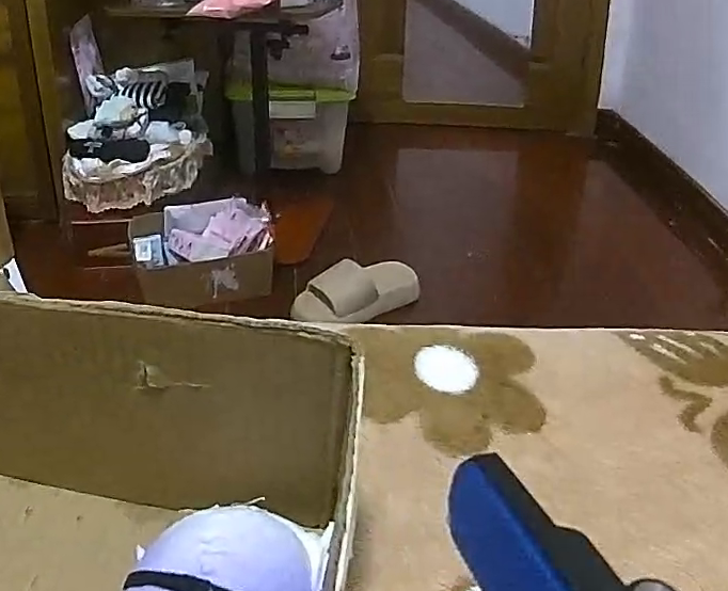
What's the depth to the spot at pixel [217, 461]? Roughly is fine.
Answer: I'd say 26 centimetres.
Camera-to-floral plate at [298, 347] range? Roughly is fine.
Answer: I can't tell, because I don't see any floral plate.
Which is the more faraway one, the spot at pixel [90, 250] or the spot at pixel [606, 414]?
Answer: I think the spot at pixel [90, 250].
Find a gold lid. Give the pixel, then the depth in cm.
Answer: There isn't a gold lid in this view.
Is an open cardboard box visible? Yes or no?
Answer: yes
